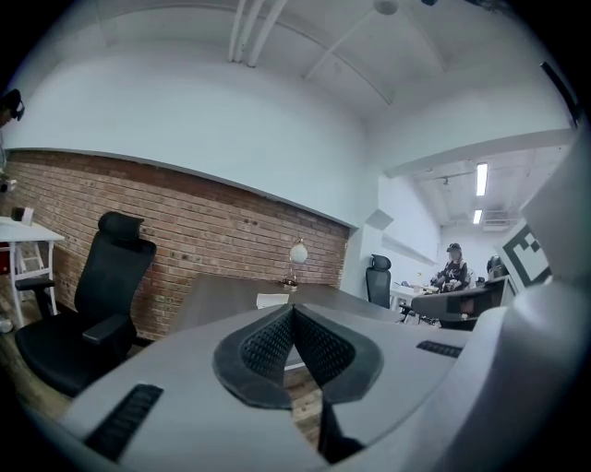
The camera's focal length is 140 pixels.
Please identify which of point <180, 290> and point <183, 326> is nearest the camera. point <183, 326>
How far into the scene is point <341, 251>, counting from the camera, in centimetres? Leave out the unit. 152.5
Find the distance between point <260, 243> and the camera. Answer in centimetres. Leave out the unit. 110.6
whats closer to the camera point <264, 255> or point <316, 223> point <264, 255>
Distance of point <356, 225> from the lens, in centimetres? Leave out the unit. 145.4
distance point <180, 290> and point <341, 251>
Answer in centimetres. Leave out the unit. 155.1
